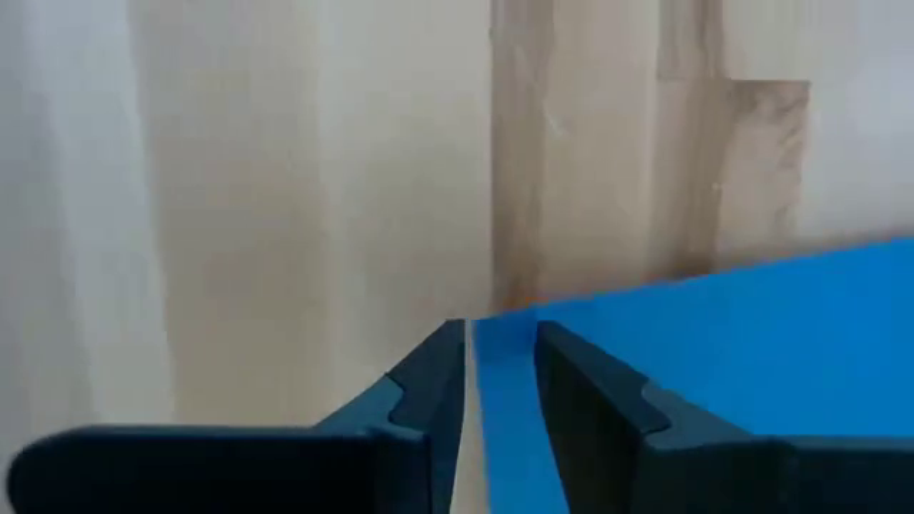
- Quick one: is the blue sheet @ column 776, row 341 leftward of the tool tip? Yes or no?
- no
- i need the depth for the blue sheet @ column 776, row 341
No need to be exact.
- 13 centimeters
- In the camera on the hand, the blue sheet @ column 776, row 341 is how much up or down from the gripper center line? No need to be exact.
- down 1 centimeter
